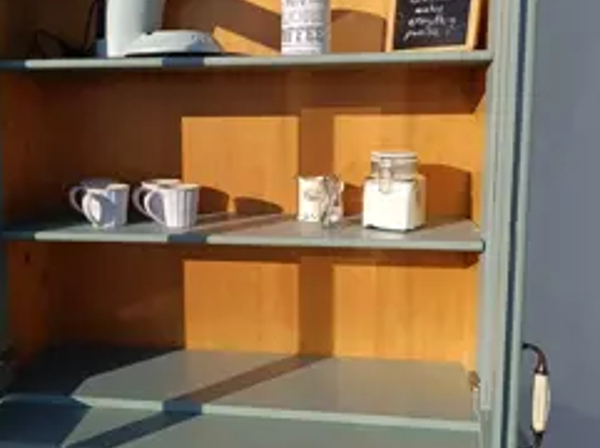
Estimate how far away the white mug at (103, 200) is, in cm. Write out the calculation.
Edge pixels: (69, 200), (130, 200)
Real span ~ 13.8 cm
Span in the image = 130 - 69 = 61 px
Focal length ~ 690 px
Depth = focal length * real span / span in the image = 690 * 13.8 / 61 = 156.1 cm
